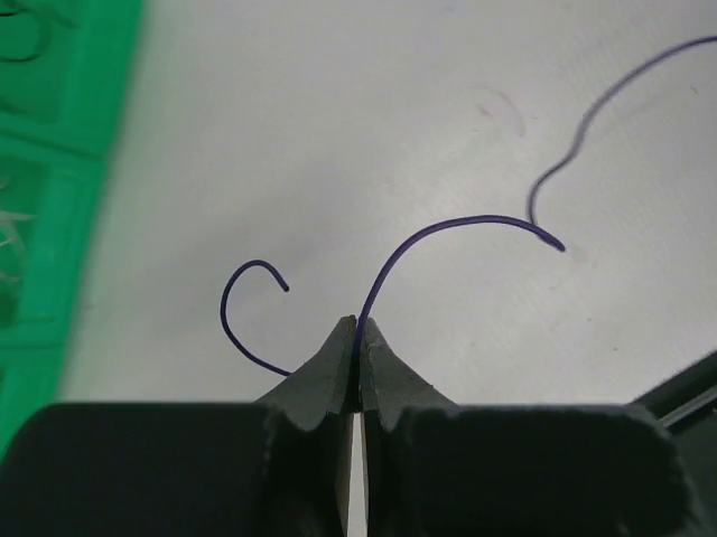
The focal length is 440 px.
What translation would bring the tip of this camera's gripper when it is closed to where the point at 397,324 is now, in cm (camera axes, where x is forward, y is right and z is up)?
(15.8, 2.7, -1.7)

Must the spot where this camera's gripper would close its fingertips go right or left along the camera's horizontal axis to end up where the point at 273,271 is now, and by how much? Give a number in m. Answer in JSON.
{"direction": "left", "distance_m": 0.058}

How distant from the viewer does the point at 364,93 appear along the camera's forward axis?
0.291 meters

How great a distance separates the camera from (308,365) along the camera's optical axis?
0.099 m

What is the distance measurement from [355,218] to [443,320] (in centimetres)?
9.3

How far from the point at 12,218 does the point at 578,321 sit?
15.10 inches

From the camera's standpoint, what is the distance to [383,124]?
293 mm

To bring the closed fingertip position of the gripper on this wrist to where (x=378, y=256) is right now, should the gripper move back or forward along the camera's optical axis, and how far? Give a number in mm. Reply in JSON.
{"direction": "forward", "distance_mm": 153}

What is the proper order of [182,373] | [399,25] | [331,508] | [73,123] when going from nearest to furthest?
[331,508]
[73,123]
[399,25]
[182,373]

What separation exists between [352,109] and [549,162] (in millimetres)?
138

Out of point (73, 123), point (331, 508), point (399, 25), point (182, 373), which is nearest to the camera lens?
point (331, 508)

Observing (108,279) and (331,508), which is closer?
(331,508)

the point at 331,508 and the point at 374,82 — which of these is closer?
the point at 331,508

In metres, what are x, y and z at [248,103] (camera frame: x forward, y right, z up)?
(0.292, -0.075, 0.115)

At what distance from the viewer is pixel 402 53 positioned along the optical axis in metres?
0.288

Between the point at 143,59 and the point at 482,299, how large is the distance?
280mm

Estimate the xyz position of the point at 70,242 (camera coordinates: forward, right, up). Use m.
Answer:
(0.269, -0.180, 0.021)

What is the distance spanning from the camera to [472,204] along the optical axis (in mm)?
298

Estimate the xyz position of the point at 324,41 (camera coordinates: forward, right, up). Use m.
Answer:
(0.288, -0.024, 0.154)

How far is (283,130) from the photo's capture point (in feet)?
0.964

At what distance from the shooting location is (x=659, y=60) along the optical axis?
288 millimetres

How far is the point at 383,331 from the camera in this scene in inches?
12.13

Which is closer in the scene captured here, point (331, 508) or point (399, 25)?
point (331, 508)

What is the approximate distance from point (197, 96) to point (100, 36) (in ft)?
0.201

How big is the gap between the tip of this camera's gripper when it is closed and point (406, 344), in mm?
166

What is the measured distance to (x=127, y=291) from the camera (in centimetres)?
30.6

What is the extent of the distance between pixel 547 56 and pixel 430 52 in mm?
77
